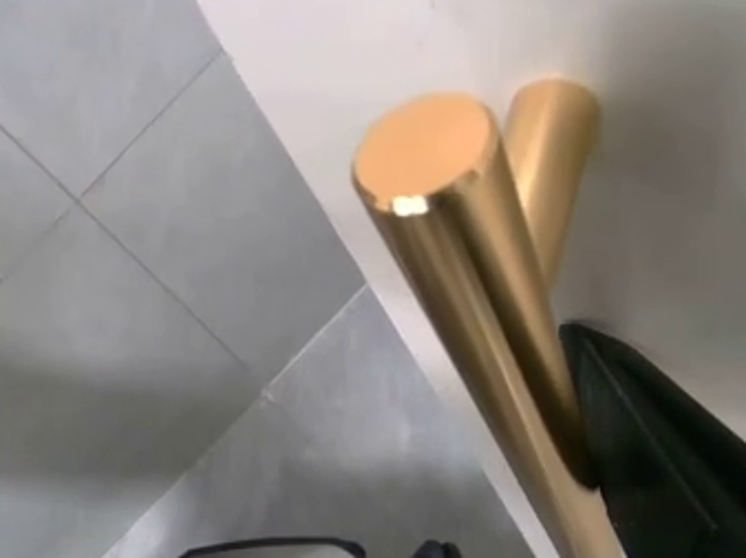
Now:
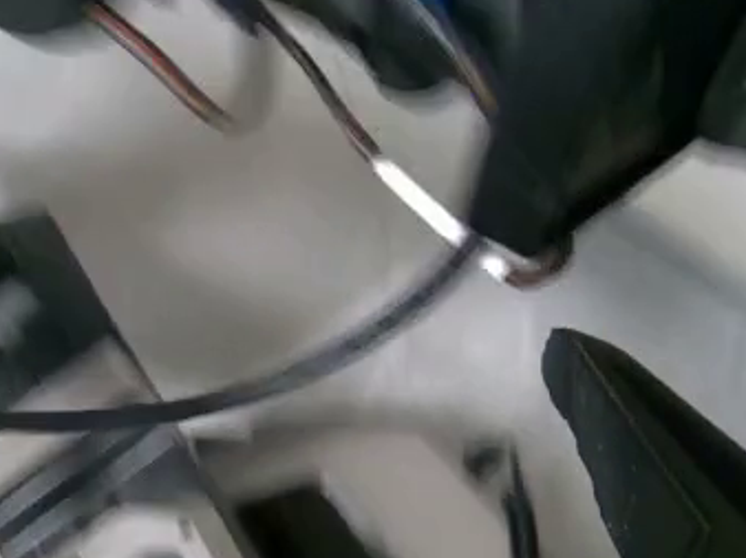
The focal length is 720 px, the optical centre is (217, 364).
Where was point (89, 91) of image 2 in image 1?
out of view
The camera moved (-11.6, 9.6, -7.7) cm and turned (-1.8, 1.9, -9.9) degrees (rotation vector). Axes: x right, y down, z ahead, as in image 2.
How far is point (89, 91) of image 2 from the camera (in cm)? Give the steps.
Match in image 1: out of view, so can't triangulate
Estimated depth ≈ 69.7 cm
